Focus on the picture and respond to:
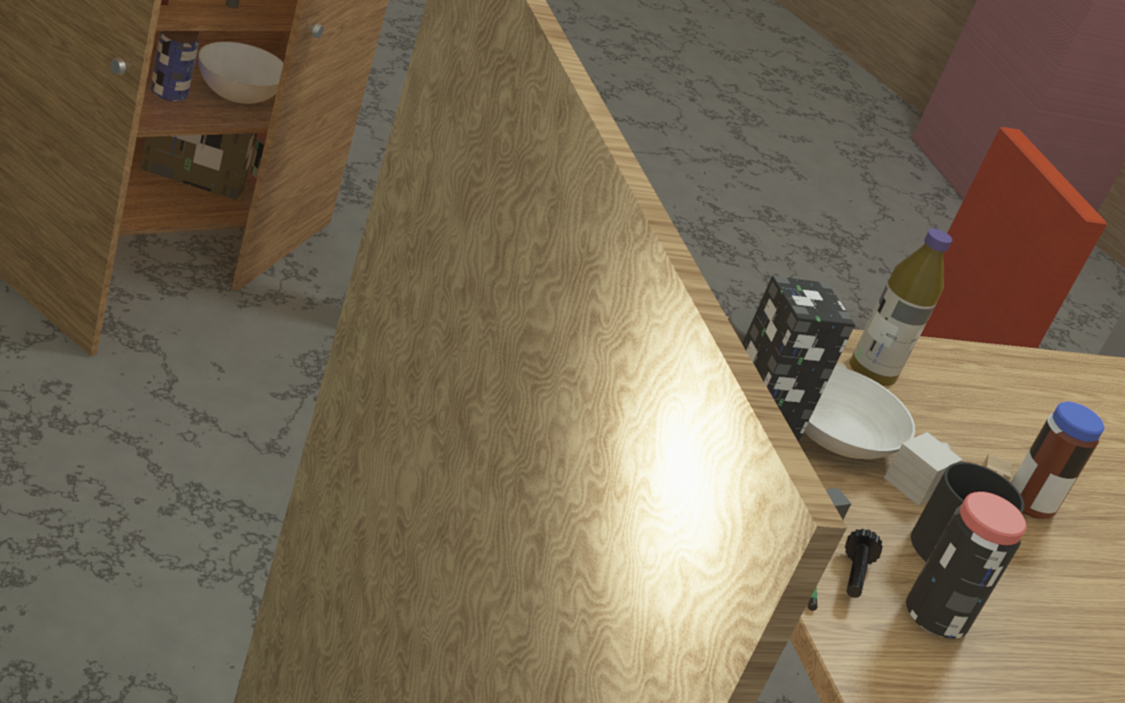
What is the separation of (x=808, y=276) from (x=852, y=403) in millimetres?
2031

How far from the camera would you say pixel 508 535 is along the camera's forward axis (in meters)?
1.379

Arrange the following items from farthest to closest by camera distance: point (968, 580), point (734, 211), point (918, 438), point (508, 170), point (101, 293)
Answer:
1. point (734, 211)
2. point (101, 293)
3. point (918, 438)
4. point (968, 580)
5. point (508, 170)

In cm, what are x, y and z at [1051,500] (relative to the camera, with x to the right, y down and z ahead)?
(55.9, 17.0, 189.4)

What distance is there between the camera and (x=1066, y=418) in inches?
72.87

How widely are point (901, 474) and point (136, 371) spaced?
1542 mm

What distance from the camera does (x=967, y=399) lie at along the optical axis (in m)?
2.094

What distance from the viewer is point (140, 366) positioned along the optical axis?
292.6 centimetres

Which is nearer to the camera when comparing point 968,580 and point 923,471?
point 968,580

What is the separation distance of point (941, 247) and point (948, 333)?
1631mm

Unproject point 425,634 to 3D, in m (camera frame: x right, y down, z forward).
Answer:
(-0.128, 0.265, 1.554)

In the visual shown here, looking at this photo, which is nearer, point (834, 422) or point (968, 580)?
point (968, 580)

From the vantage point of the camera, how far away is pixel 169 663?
2391mm

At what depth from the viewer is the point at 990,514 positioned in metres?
1.621

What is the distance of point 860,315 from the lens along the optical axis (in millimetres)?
3894

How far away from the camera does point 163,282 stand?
3155mm

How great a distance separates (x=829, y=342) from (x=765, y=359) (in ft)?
0.230
